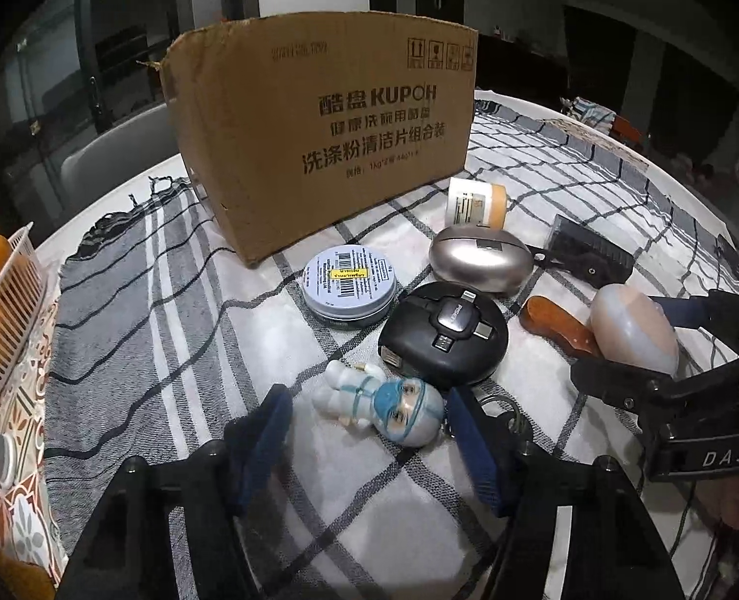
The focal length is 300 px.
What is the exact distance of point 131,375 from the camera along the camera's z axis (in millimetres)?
133

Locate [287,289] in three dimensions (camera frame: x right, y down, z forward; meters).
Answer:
(-0.048, -0.007, 0.172)

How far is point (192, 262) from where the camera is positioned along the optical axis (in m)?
0.20

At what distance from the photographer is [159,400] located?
124mm

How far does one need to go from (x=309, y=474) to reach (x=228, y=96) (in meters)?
0.17

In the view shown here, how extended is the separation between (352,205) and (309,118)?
0.08 meters

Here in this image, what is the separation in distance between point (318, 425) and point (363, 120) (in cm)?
17.6

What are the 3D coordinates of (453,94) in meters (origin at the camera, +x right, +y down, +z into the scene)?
(0.068, -0.168, 0.196)

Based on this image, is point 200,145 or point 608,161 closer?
point 200,145

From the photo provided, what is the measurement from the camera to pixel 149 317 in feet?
0.53

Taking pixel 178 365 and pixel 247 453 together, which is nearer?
pixel 247 453

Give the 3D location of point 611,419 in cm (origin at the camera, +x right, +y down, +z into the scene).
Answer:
(12.5, 6.0, 10.8)

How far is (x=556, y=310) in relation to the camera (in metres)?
0.15

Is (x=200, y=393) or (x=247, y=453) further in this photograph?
(x=200, y=393)

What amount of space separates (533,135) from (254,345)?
1.796 ft

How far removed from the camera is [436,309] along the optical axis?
0.13 metres

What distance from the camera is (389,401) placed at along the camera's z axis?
10.2 cm

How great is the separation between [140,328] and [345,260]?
0.14m

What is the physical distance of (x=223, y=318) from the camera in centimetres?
14.8

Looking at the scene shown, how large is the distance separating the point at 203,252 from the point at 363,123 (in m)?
0.15

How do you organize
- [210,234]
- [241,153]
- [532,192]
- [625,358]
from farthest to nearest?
[532,192] → [210,234] → [241,153] → [625,358]

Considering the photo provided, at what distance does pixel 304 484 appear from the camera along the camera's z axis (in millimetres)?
102

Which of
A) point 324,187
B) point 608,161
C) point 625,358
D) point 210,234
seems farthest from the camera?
point 608,161
